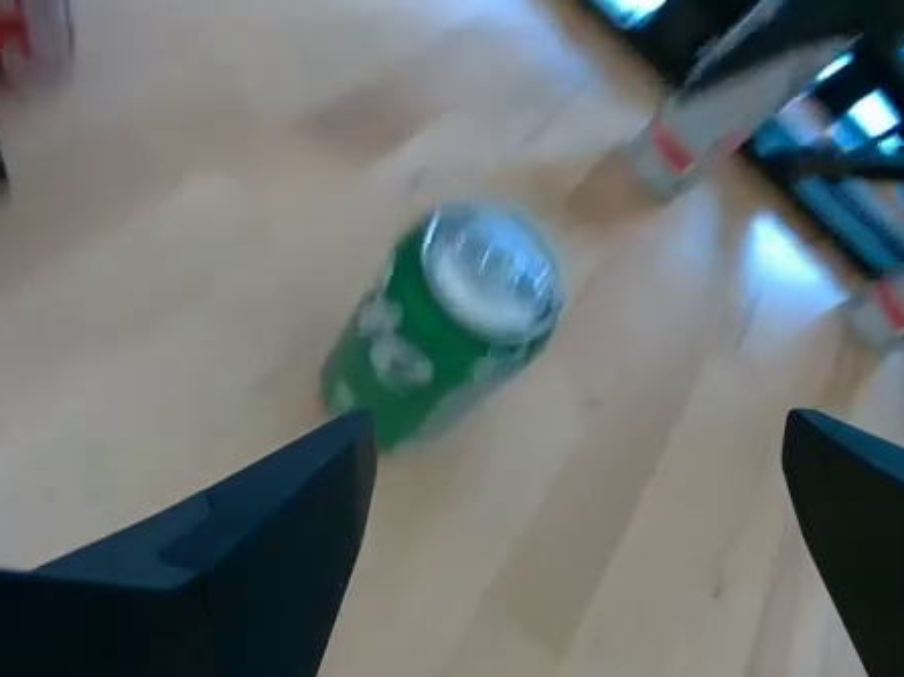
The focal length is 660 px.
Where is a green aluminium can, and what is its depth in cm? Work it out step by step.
Pixel: (450, 327)
Edge pixels: (381, 280), (514, 373)
Apparent size = √((514 − 381)² + (373 − 280)²) = 162 px
Actual size ≈ 5.5 cm
Distance from the camera = focal length × actual size / apparent size = 660 × 5.5 / 162 = 22.4 cm
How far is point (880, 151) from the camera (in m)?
0.517
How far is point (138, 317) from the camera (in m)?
0.279
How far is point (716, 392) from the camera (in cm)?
42.5
